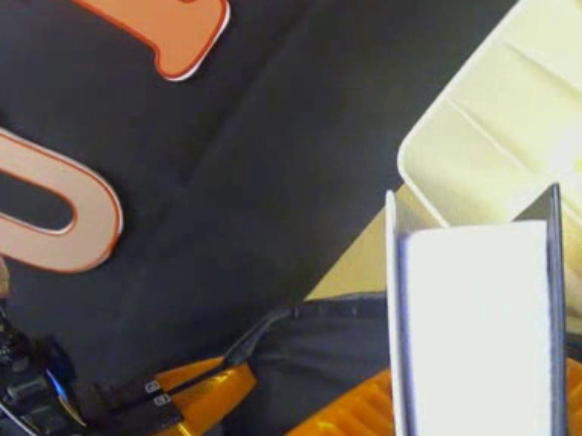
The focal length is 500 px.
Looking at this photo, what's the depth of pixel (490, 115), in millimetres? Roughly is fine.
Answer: 435 millimetres
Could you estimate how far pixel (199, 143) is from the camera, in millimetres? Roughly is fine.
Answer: 611 millimetres
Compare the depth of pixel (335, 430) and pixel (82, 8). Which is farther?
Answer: Pixel (82, 8)
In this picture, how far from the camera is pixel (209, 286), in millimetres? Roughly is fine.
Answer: 805 millimetres
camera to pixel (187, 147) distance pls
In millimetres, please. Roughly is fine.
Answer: 612 millimetres
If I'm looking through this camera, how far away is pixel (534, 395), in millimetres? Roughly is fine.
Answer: 87 millimetres
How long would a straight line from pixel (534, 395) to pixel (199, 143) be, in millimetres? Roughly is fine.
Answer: 569 millimetres
